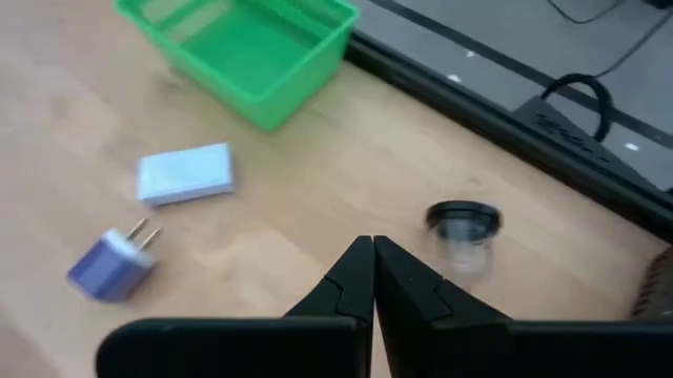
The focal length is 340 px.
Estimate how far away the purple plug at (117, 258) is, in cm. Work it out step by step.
Actual span ≈ 3.4 cm
Opposite edges: (99, 240), (141, 281)
Apparent span = √((141 - 99)² + (281 - 240)²) = 59 px
Depth = focal length · actual span / apparent span = 340 · 3.4 / 59 = 19.6 cm
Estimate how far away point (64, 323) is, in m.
0.207
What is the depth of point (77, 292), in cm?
21.5
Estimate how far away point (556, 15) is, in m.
1.445
